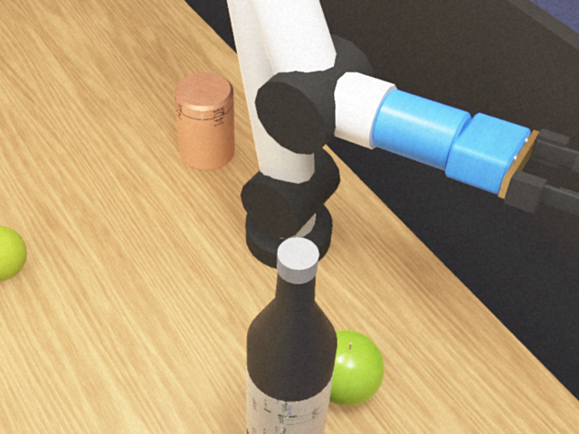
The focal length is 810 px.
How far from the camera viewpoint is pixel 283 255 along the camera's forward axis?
0.583 meters

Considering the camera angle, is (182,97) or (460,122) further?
(182,97)

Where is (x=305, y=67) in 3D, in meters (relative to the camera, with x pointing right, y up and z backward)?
(0.014, 0.134, -0.720)

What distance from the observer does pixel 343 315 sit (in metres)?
0.914

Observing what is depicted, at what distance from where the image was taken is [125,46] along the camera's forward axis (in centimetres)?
122.7

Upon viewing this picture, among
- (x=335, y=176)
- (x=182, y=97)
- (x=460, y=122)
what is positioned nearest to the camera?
(x=460, y=122)

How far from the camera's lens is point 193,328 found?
89.4cm

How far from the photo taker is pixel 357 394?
0.797m

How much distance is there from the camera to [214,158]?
1040 millimetres

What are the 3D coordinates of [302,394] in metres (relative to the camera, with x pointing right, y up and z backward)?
(0.011, -0.147, -0.666)

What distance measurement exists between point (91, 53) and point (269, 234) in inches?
18.52

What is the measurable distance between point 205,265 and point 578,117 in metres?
0.441

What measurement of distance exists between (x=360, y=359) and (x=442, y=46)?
0.392m

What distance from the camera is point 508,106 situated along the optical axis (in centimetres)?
90.1

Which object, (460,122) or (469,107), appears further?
(469,107)

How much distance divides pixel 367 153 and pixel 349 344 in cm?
46.5

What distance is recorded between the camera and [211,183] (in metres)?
1.043
